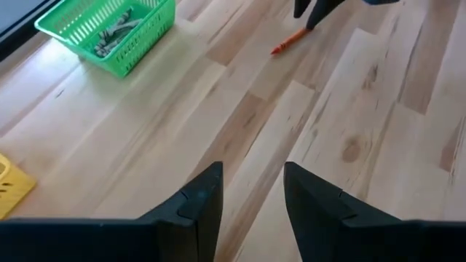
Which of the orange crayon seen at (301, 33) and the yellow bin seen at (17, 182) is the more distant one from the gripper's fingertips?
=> the orange crayon
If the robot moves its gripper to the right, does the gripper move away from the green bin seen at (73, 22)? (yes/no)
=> yes
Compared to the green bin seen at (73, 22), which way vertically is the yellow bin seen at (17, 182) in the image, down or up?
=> down
